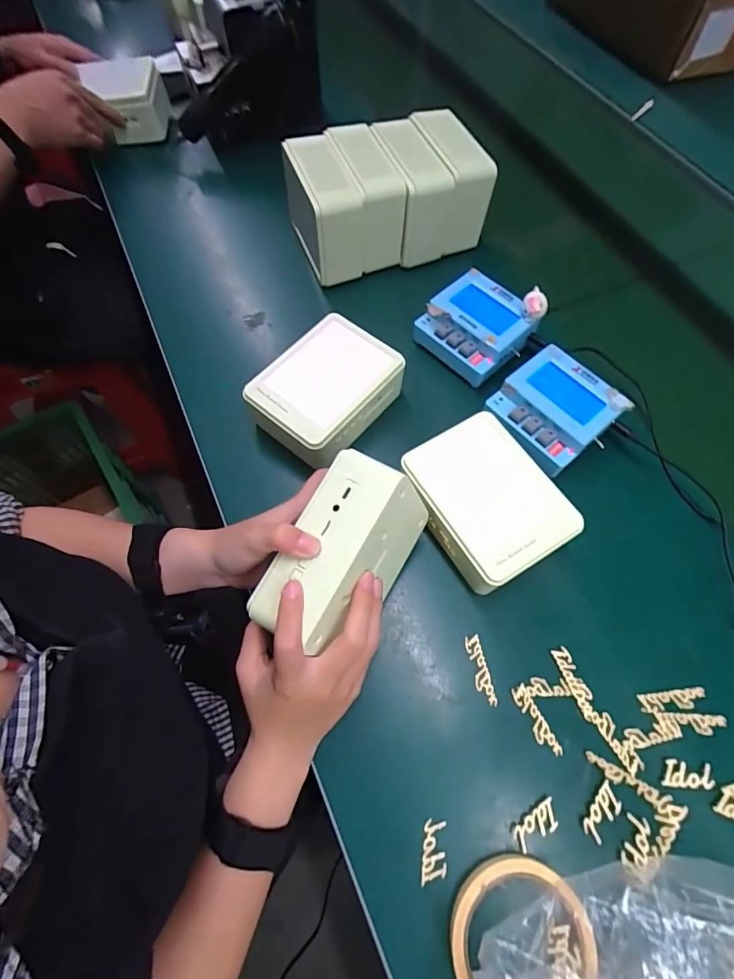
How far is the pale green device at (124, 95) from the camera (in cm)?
65.3
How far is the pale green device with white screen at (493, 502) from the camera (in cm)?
39.9
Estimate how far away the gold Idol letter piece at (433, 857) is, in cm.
31.5
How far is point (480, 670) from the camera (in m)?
0.367
